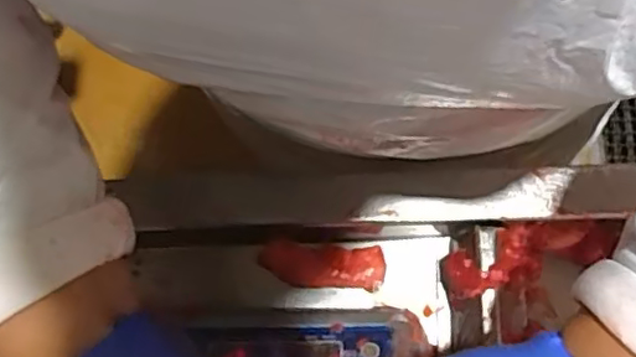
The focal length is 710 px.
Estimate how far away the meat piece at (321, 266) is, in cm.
52.5
